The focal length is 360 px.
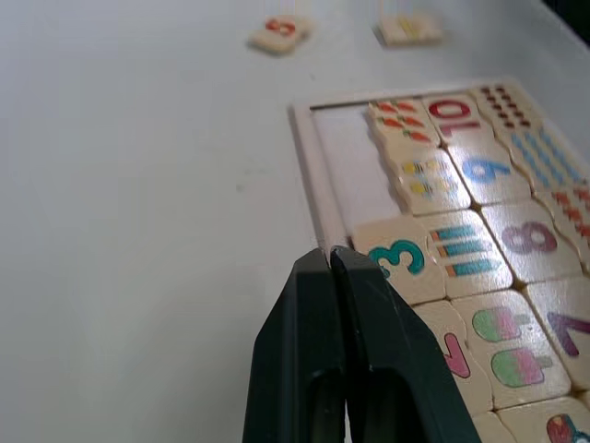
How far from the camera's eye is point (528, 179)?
0.537 ft

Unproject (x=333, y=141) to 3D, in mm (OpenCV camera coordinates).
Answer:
(18, -41, 181)

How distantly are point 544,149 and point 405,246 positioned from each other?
9.5 cm

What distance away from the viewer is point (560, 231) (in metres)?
0.15

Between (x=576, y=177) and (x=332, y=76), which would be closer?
(x=576, y=177)

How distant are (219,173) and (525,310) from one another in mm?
139

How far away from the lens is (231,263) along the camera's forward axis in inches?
5.74

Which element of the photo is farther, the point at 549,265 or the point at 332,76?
the point at 332,76

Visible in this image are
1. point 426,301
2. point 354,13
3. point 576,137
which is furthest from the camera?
point 354,13

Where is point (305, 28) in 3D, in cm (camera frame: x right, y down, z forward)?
(0.5, -13.1, 23.9)

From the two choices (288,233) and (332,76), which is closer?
(288,233)

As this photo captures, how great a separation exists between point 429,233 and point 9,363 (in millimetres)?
164

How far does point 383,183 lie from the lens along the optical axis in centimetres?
16.4

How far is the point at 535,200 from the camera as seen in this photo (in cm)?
15.6

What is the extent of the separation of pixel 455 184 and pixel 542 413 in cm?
9.2

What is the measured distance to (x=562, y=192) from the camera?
6.26 inches

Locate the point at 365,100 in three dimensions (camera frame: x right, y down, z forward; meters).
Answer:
(0.038, -0.069, 0.201)

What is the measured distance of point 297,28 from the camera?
238 millimetres

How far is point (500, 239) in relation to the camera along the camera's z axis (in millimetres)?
144

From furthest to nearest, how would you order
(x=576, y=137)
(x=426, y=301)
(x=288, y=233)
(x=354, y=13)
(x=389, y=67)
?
(x=354, y=13), (x=389, y=67), (x=576, y=137), (x=288, y=233), (x=426, y=301)

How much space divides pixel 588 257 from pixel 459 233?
0.05 meters

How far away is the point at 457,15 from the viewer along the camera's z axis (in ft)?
0.82

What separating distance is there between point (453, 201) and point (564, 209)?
49 mm
